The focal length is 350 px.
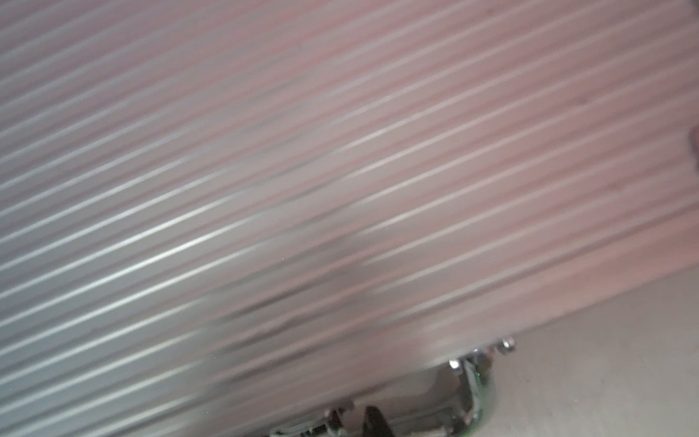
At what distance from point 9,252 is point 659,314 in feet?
0.624

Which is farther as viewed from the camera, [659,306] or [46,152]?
[659,306]

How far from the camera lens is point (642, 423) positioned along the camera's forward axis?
0.413 feet

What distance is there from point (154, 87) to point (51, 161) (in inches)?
1.08

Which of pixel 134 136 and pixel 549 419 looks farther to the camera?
pixel 549 419

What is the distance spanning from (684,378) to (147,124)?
179 millimetres

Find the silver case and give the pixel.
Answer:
(264, 103)

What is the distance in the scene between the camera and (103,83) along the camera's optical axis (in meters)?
0.075

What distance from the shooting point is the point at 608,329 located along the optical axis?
0.129 meters

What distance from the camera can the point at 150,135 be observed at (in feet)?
0.242

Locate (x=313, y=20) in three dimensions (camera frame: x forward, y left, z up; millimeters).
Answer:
(79, 8, 41)

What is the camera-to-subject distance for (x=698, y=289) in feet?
0.430

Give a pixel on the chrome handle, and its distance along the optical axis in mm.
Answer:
(470,413), 125 mm

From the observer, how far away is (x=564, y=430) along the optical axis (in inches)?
4.92

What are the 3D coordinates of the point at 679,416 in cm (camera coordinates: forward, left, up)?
(12.6, -10.9, -6.2)

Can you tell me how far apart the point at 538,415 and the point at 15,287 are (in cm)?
15.5

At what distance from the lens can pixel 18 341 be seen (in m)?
0.066

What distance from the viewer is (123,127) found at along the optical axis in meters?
0.074
